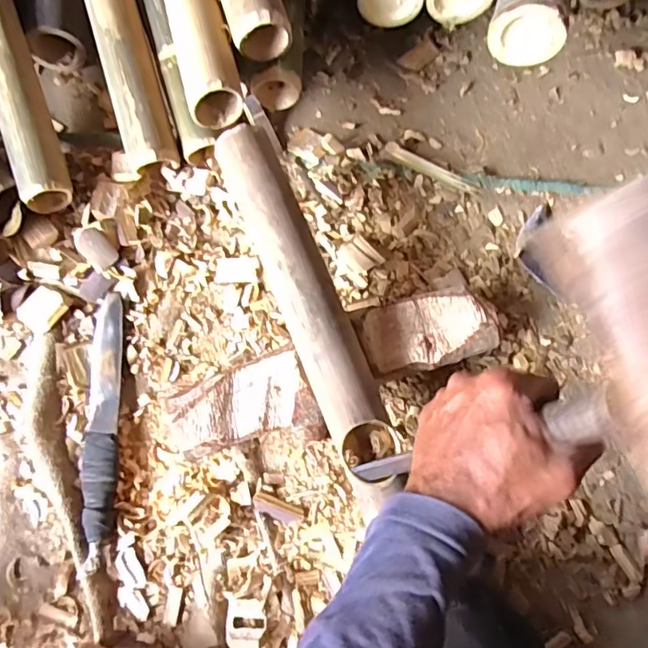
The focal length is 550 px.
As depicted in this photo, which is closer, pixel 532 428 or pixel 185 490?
pixel 532 428

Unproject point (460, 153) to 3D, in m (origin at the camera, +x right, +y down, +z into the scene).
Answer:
(0.162, -0.202, 0.659)

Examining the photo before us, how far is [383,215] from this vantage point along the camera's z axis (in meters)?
0.637

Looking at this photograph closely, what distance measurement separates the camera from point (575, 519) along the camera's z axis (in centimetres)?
51.8

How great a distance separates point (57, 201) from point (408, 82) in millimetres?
453

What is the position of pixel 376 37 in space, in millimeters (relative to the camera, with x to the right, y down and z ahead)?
(67, -367, 709)

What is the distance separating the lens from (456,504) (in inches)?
12.74

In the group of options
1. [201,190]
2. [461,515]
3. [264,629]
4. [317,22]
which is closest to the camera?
[461,515]

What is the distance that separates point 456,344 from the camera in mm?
532

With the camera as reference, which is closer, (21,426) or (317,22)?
(21,426)

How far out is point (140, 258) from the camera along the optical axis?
2.054ft

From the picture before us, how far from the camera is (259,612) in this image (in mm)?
509

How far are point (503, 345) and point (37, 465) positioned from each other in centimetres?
49.5

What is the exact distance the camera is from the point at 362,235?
24.82 inches

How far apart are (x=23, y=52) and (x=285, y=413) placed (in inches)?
21.12

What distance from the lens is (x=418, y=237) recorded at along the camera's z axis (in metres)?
0.626

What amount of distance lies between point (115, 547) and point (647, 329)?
49.8 cm

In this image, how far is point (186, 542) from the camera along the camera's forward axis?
53.8cm

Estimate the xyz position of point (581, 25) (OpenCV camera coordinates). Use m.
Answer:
(0.320, -0.372, 0.691)

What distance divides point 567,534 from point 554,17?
1.601 feet

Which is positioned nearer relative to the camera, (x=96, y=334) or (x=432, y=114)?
(x=96, y=334)

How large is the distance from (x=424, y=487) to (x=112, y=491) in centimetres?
34.8

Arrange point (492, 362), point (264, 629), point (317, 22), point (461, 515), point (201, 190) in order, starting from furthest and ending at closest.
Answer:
point (317, 22) → point (201, 190) → point (492, 362) → point (264, 629) → point (461, 515)
